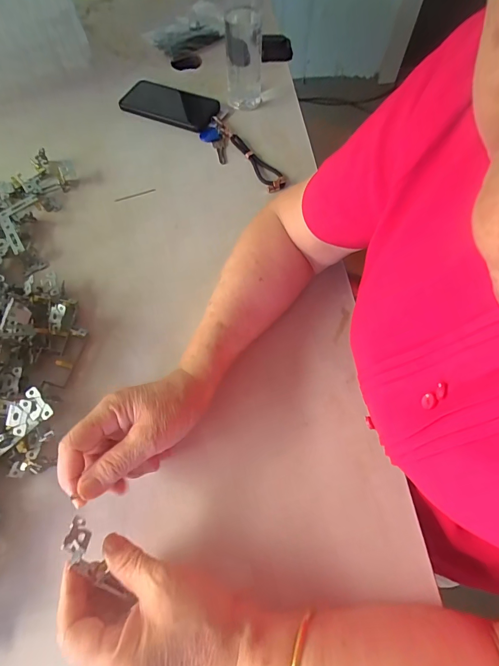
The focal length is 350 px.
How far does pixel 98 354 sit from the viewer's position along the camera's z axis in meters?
0.424

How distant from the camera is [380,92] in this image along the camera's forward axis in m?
1.938

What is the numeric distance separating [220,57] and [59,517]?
2.622 ft

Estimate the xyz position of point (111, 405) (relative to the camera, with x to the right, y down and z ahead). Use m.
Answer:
(-0.118, 0.062, 0.300)

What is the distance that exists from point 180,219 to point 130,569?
0.425 meters

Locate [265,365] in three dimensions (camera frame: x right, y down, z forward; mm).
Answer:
(18, 38, 407)

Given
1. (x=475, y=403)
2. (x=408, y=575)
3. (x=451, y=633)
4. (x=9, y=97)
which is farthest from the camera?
(x=9, y=97)

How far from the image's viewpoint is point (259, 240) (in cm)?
39.0

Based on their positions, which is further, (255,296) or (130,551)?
(255,296)

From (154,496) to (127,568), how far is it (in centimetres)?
8.1

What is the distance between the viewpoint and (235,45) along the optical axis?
0.574m

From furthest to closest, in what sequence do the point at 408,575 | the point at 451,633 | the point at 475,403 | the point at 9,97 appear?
the point at 9,97 → the point at 408,575 → the point at 451,633 → the point at 475,403

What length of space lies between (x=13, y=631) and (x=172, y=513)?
159 mm

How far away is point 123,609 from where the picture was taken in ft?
0.937

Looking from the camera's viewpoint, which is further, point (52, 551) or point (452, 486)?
point (52, 551)

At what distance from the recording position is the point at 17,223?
48.3 centimetres

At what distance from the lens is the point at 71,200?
1.701 ft

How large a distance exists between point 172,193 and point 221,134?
14.9cm

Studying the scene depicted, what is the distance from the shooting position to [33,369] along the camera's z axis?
403mm

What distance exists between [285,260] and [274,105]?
40.4cm

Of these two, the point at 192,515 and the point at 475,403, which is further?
the point at 192,515

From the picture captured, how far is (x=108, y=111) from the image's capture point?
2.033 feet

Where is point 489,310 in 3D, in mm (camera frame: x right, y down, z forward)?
(149, -14, 220)
